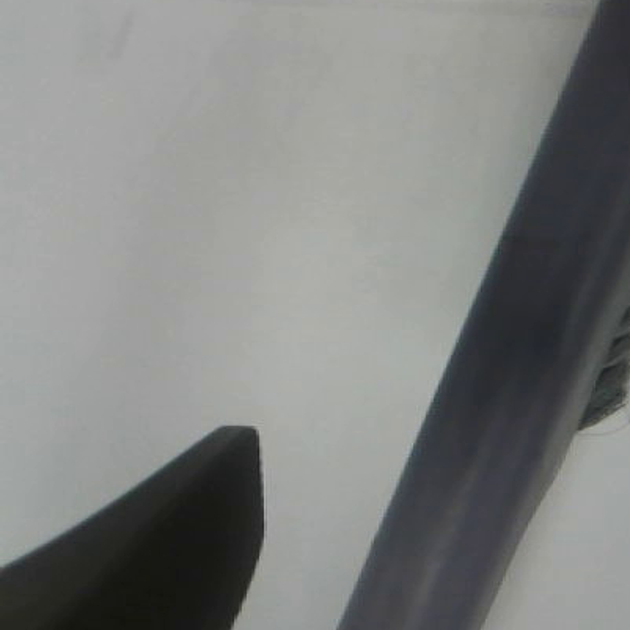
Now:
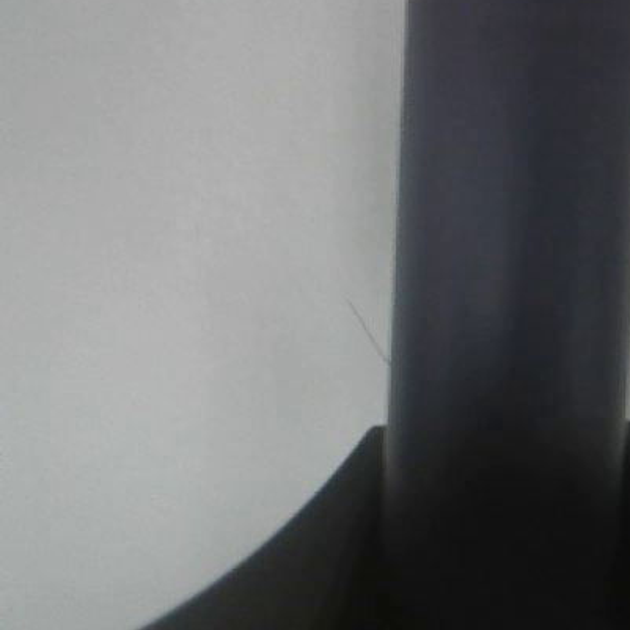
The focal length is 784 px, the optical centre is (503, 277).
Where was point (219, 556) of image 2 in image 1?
out of view
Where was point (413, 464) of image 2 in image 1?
moved
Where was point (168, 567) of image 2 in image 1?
out of view
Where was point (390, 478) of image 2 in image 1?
on the gripper
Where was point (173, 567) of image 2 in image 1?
out of view
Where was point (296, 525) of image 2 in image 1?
on the gripper
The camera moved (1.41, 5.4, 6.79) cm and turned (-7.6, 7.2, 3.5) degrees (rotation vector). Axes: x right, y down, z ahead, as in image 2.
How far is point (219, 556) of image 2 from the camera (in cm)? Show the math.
In image 1: out of view, so can't triangulate
Depth ≈ 25.4 cm
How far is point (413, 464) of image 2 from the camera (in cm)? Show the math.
In image 1: it moved, so can't triangulate
Depth ≈ 9.2 cm
